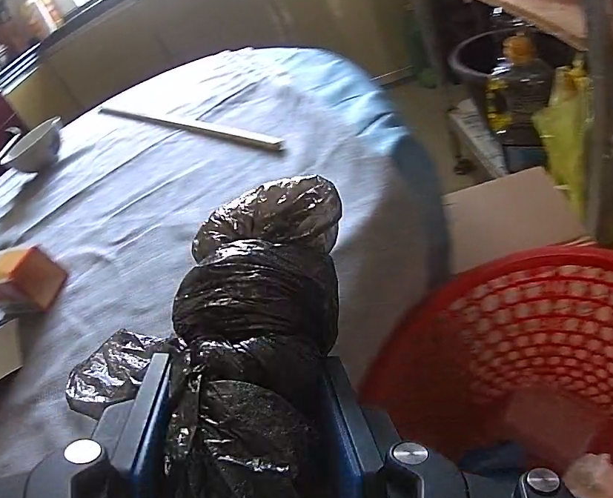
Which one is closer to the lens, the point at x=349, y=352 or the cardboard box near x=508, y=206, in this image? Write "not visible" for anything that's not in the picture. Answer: That would be the point at x=349, y=352.
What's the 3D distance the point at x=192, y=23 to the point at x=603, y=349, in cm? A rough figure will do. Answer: I get 157 cm.
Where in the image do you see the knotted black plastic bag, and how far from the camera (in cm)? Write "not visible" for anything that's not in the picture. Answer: x=256, y=317, 12 cm
